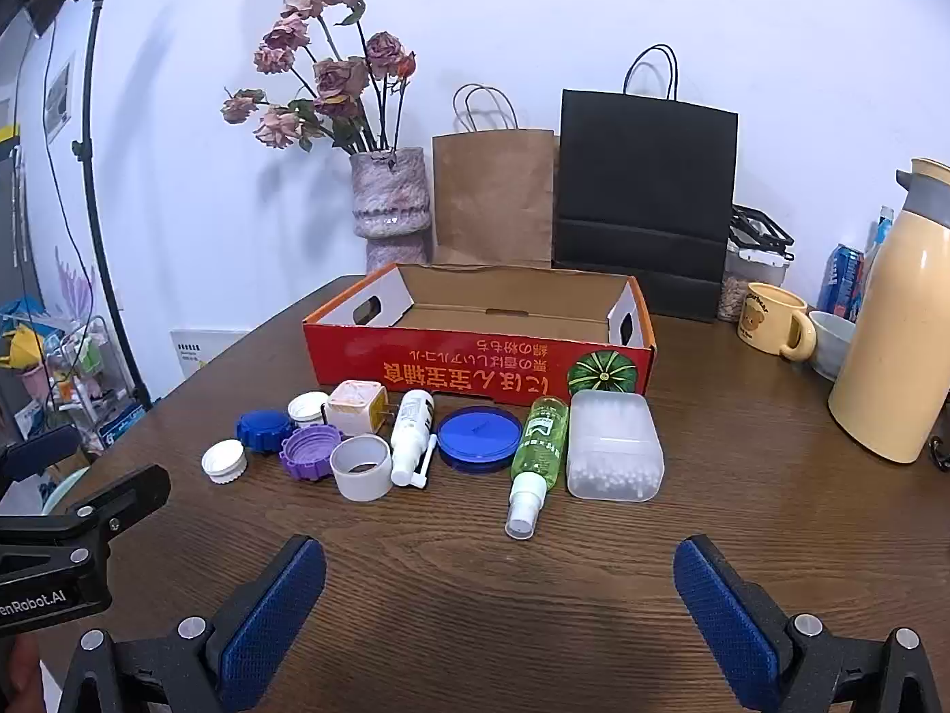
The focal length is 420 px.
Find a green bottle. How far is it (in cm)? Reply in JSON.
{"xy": [539, 455], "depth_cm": 27.8}
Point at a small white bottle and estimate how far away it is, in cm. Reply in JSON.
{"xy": [410, 436], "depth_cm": 30.4}
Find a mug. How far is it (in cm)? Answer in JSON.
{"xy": [773, 322], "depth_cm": 46.5}
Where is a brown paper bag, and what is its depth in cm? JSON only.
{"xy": [493, 177], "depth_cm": 57.8}
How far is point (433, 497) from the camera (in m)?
0.284
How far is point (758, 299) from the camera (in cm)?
47.2
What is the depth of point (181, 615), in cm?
18.5
